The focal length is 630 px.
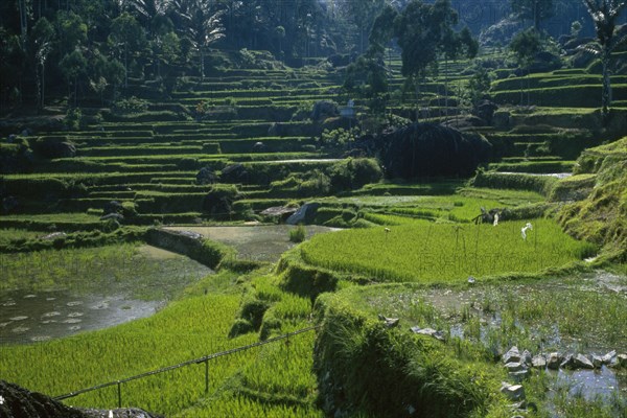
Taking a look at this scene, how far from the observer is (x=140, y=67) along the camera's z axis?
62.8m

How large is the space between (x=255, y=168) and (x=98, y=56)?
25.0 metres

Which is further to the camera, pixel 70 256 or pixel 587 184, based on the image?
pixel 70 256

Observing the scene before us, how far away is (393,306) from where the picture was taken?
9.17m

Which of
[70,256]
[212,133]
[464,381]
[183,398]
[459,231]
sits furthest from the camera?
[212,133]

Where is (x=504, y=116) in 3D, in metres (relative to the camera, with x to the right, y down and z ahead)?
(13.59, -6.59, 44.84)

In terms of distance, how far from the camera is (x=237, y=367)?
9.96 m

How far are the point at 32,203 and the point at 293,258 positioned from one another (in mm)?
23976

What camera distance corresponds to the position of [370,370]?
759 centimetres

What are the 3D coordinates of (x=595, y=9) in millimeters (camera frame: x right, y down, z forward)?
(16492, -11657, 36844)

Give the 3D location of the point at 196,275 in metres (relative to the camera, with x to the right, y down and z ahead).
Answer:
(-3.88, 2.21, 20.95)

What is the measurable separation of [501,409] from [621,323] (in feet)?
11.5

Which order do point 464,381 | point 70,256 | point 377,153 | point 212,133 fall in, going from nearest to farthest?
point 464,381 < point 70,256 < point 377,153 < point 212,133

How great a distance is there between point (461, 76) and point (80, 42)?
38.2m

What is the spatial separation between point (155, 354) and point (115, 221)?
1794 cm

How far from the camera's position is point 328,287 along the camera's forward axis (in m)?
12.7

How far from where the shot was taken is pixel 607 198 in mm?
14375

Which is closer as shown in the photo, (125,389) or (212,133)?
(125,389)

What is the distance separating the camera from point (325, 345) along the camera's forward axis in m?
8.71

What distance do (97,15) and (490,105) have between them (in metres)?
38.3

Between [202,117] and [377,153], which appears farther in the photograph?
[202,117]

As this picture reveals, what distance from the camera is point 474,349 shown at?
7199 mm

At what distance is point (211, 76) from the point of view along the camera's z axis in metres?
67.7
